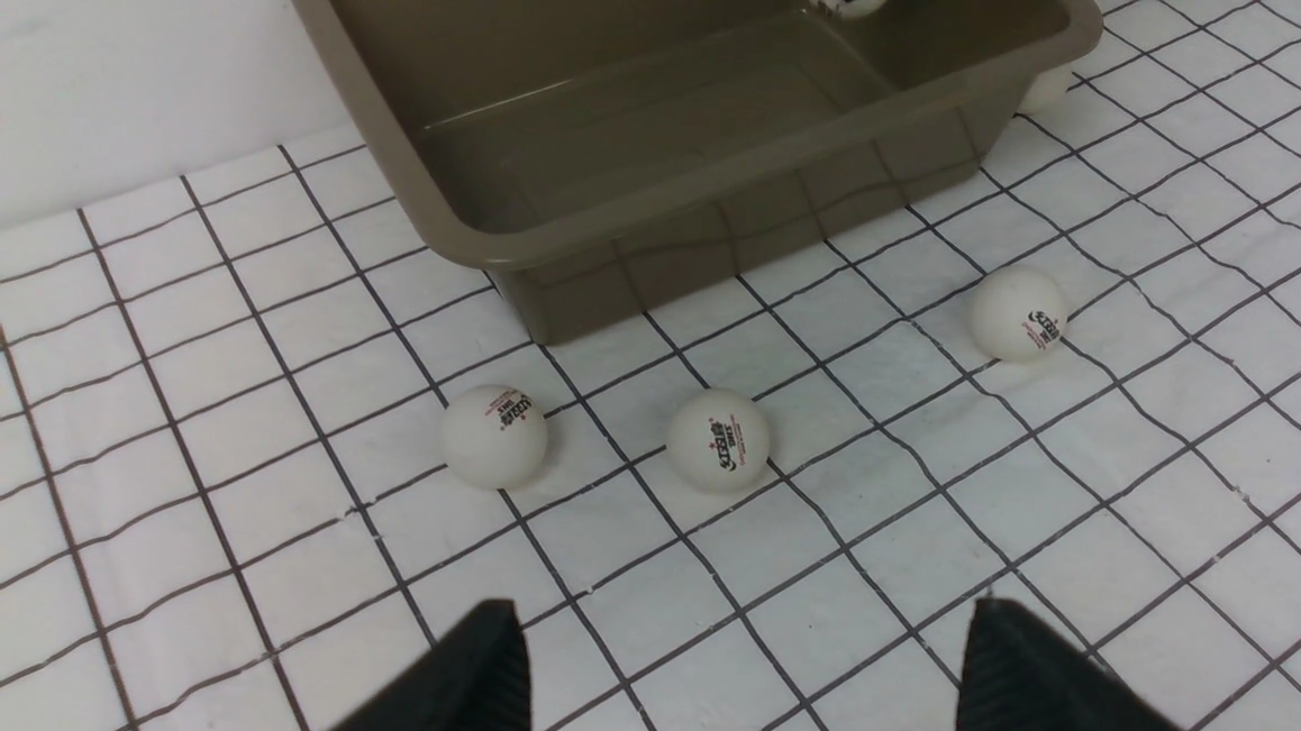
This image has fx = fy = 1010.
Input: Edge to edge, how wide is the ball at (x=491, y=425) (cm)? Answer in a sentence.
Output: The ball at (x=491, y=425) is roughly 3.9 cm across.
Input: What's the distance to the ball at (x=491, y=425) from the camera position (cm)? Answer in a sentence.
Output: The camera is separated from the ball at (x=491, y=425) by 37.3 cm.
